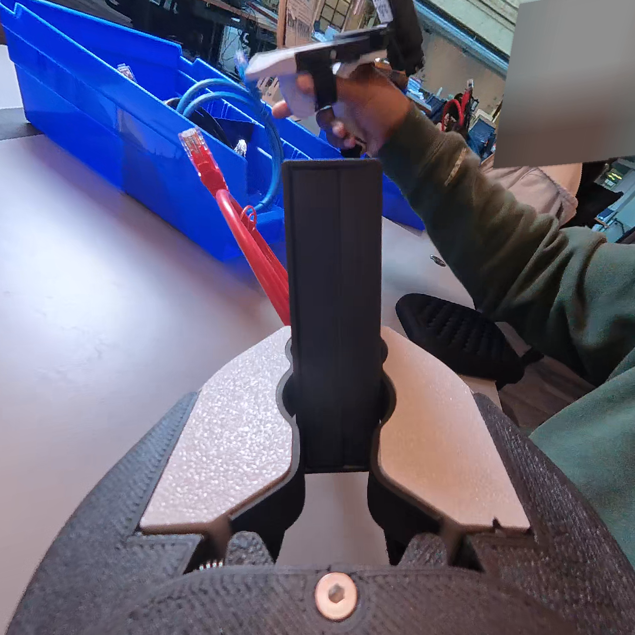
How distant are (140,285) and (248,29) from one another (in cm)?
409.7

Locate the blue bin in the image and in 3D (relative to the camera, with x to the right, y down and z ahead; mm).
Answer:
(101, 87), at (-183, -193, 338)

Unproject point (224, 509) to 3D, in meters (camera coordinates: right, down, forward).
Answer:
(-0.017, 0.036, 0.062)

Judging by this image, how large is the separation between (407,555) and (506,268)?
42.8cm

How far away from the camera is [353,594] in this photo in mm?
46

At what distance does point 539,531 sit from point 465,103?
1.805 m

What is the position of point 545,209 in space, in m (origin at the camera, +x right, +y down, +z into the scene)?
(0.615, -0.281, 0.940)

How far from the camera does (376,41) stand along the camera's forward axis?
0.371 m

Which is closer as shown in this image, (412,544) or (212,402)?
(412,544)

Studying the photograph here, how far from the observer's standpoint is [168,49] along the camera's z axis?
1.650 feet

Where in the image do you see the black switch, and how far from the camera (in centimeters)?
(333, 263), 8.9 centimeters

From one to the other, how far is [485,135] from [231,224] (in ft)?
18.711

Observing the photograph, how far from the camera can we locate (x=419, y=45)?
15.31 inches

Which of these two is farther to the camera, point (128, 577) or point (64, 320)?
point (64, 320)

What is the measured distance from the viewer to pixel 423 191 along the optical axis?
0.415m

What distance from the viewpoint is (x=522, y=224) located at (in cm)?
40.5

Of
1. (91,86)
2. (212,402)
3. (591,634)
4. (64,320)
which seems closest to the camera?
(591,634)

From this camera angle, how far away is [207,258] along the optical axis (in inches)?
14.14

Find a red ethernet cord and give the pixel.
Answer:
(257, 254)

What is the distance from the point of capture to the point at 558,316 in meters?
0.385
